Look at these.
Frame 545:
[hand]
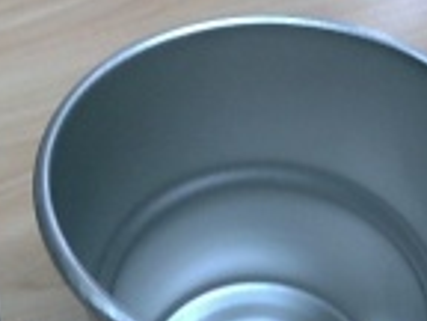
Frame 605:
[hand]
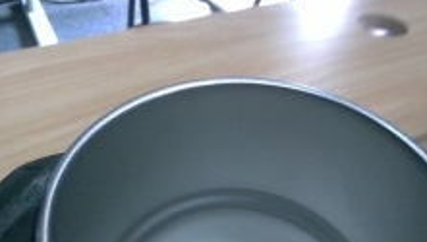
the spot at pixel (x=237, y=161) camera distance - 99mm.
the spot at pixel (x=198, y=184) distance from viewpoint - 100mm.
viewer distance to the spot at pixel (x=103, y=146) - 81mm.
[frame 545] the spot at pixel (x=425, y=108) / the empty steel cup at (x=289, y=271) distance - 66mm.
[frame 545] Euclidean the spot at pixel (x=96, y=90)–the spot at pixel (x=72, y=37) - 161mm.
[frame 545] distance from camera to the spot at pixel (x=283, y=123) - 142mm.
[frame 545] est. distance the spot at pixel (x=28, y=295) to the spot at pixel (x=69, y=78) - 96mm.
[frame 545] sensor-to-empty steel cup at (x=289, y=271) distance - 170mm.
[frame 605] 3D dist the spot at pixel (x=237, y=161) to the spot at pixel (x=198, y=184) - 11mm.
